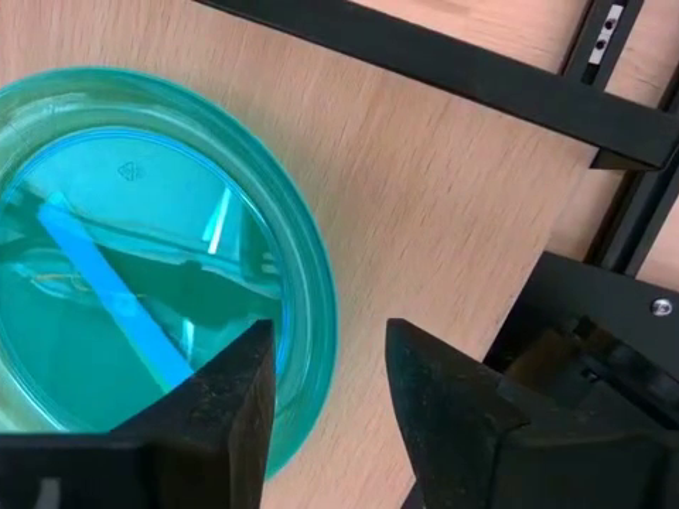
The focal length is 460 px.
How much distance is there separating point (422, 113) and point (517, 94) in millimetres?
49

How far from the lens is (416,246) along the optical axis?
16.0 centimetres

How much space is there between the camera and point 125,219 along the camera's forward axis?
14.9cm

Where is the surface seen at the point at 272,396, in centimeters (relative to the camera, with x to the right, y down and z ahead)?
(-1.4, 3.0, 9.5)

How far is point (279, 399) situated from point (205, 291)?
48mm

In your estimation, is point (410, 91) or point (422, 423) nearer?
point (422, 423)

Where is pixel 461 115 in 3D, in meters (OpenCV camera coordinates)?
(0.037, -0.043, 0.147)

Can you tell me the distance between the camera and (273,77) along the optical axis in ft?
0.48

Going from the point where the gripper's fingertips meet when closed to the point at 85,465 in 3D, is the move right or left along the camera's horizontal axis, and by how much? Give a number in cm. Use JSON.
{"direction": "left", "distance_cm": 1.8}

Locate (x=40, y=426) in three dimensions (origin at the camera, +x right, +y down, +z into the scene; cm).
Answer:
(-11.7, 6.8, 16.8)

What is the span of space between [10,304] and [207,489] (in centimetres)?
15.3

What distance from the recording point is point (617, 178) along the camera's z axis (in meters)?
0.27

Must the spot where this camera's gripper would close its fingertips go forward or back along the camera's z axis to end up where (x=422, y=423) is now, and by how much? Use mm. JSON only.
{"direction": "back", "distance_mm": 23}

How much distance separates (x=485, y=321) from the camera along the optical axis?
0.17 metres

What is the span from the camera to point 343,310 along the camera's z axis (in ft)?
0.55

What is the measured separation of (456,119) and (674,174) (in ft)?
0.58

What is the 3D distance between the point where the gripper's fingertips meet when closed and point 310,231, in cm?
4.7

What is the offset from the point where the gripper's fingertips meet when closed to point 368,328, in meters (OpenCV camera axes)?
(0.011, 0.008, 0.059)

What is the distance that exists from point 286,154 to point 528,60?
0.18 meters

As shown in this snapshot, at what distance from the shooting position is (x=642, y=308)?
0.898 feet

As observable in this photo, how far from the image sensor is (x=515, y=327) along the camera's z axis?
0.23 metres

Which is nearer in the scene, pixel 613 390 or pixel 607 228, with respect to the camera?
pixel 613 390

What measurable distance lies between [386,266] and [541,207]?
0.170 feet

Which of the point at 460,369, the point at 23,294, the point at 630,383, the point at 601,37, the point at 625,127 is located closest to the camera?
the point at 460,369

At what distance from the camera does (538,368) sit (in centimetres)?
15.9

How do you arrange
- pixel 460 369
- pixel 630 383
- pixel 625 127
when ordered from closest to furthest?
pixel 460 369 < pixel 625 127 < pixel 630 383

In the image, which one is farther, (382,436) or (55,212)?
(382,436)
